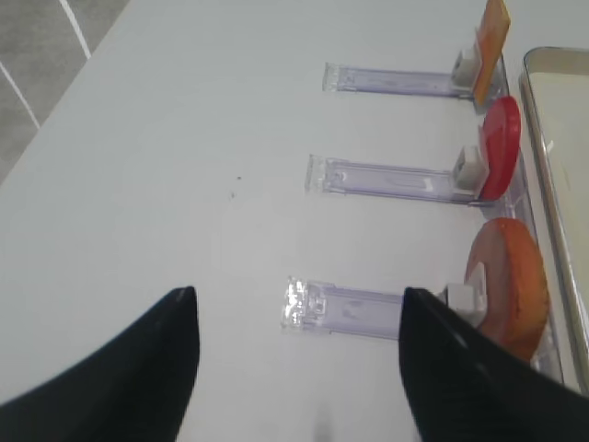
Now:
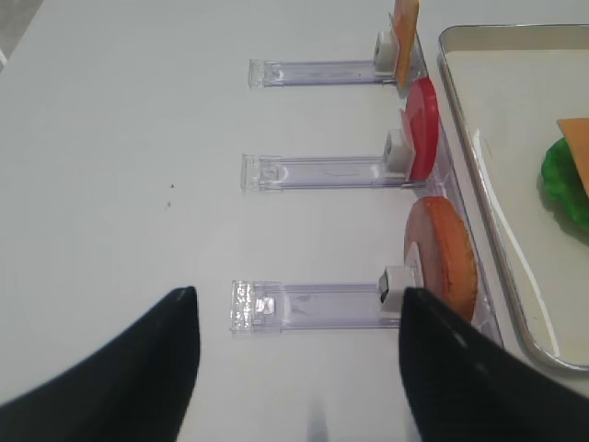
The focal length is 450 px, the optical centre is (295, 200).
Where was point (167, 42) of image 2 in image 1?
[248, 39]
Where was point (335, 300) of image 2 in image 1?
[388, 310]
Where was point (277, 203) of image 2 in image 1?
[339, 206]
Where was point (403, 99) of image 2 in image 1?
[480, 116]
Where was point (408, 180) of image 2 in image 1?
[477, 199]
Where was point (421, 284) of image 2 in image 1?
[485, 307]
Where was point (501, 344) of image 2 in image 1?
[560, 380]
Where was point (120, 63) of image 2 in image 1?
[202, 55]
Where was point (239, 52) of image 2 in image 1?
[316, 55]
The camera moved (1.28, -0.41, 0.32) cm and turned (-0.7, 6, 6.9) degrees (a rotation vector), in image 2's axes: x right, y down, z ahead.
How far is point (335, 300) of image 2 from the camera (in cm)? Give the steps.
Match in image 1: (388, 310)
Lens distortion: small
Corrected for the turn = (388, 310) rotated by (0.7, -6, -6.9) degrees = (352, 293)
Shift in x = 352 - 335 = 17 px
Pixels from centre = 352 - 295 = 57 px
Depth = (focal length * move right - pixels from centre * move ahead) / shift = (450 * 1.28 - 57 * 0.32) / 17 = (576 - 18.24) / 17 = 557.76 / 17 = 32.8 cm
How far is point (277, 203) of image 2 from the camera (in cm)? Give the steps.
Match in image 1: (339, 206)
Lens distortion: small
Corrected for the turn = (339, 206) rotated by (0.7, -6, -6.9) degrees = (292, 198)
Shift in x = 292 - 277 = 15 px
Pixels from centre = 292 - 295 = -3 px
Depth = (focal length * move right - pixels from centre * move ahead) / shift = (450 * 1.28 - (-3) * 0.32) / 15 = (576 - (-0.96)) / 15 = 576.96 / 15 = 38.5 cm
